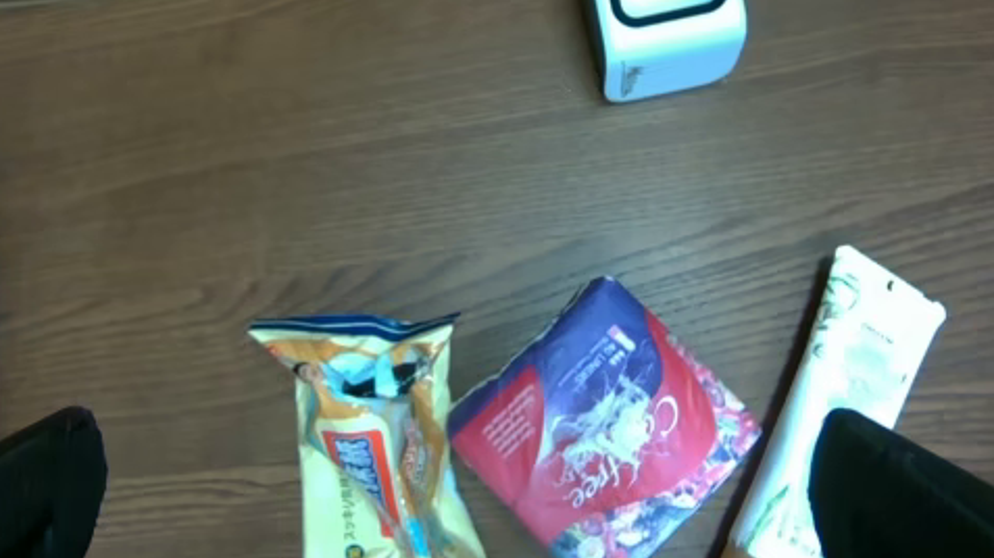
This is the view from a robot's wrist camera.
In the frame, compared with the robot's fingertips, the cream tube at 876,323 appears higher.
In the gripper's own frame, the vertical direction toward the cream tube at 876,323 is down.
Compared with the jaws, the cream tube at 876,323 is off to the right.
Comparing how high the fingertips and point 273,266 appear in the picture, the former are lower.
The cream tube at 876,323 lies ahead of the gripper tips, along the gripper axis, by 0.253 m.
